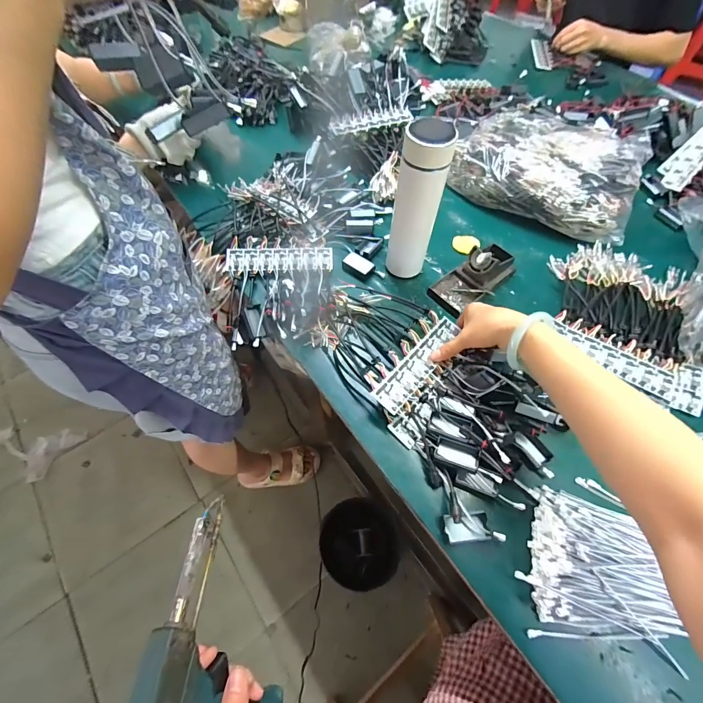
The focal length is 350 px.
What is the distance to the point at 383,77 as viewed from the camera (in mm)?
760

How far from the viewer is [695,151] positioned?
0.685m

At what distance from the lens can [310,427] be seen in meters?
1.142

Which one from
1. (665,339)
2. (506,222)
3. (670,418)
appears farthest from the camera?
(506,222)

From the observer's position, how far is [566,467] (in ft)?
1.434

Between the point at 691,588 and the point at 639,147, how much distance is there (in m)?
0.827

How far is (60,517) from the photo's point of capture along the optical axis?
3.443ft

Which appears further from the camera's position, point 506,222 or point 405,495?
point 506,222

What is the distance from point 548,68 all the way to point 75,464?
1.822 meters

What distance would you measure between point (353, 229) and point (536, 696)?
70.9 centimetres

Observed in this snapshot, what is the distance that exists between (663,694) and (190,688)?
0.431 meters

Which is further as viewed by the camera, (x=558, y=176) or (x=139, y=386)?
(x=558, y=176)

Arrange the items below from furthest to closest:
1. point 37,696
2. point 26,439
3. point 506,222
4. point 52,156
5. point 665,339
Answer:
point 26,439 → point 37,696 → point 506,222 → point 665,339 → point 52,156

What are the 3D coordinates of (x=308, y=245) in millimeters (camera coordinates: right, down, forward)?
(-75, -184, 599)

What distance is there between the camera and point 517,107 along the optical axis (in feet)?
2.316

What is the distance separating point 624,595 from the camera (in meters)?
0.364

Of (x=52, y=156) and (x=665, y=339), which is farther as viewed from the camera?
(x=665, y=339)

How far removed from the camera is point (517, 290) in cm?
58.8

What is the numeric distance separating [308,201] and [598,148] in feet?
1.791

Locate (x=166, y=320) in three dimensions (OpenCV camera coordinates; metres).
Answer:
(-0.227, -0.038, 0.422)

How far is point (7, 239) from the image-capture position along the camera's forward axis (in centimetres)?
22.9

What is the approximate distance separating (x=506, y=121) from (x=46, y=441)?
154.8 centimetres

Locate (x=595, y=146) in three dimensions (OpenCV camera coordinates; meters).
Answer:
(0.452, -0.379, 0.640)
